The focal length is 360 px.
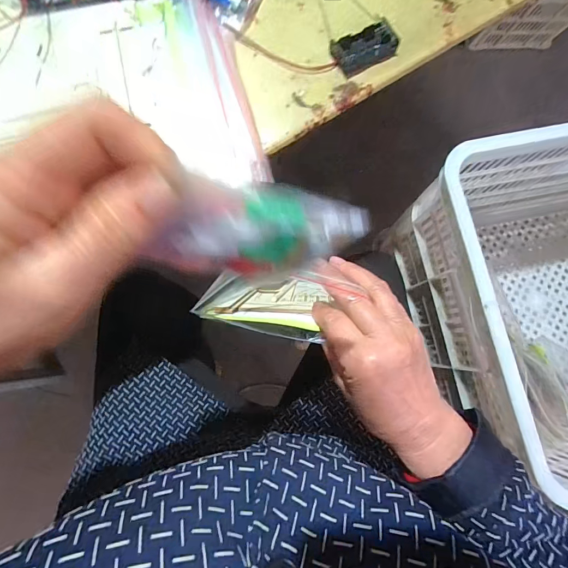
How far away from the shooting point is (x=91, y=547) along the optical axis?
0.481 feet

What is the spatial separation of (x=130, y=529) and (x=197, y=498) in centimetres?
3.1

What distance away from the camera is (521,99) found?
111.9cm

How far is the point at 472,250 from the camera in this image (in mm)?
415

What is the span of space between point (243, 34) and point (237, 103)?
0.306 feet

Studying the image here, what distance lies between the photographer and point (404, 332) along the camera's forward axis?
0.256m

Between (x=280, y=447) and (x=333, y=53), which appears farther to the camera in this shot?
(x=333, y=53)

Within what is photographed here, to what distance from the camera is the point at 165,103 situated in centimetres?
28.7

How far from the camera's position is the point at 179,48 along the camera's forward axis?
0.296 meters

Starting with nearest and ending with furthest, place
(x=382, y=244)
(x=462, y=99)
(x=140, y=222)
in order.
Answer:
(x=140, y=222)
(x=382, y=244)
(x=462, y=99)

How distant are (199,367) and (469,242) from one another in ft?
1.299

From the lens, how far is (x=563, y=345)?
0.696 meters

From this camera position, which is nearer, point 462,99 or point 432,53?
point 432,53

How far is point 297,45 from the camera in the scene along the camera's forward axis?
0.343 metres

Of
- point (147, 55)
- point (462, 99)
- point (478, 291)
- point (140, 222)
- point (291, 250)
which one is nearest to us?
point (140, 222)

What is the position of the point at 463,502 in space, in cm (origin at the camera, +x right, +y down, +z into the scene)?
(11.9, 14.5, 23.9)

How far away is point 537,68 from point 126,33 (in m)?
1.267

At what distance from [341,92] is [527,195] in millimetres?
492

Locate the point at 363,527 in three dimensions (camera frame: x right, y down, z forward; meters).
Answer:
(0.040, 0.122, 0.181)

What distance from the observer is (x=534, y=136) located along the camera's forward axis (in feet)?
1.441

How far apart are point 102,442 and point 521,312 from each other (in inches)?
29.81

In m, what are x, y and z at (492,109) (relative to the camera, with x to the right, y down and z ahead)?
(0.684, -0.572, 1.172)
